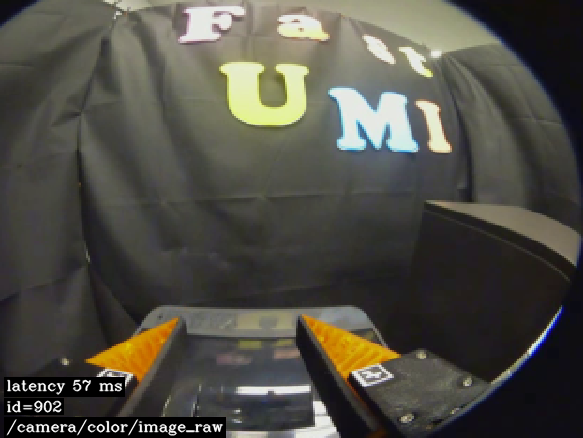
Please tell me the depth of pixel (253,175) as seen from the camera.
75.2 centimeters
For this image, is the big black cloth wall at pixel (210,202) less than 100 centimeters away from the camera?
yep
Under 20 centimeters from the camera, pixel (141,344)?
yep
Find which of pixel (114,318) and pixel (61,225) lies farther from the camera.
pixel (114,318)
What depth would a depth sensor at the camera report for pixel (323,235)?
84.1 centimeters
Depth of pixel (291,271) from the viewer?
83.0 centimeters
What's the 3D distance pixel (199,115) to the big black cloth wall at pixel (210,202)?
33.9 centimeters
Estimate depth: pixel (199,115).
65.7 centimeters
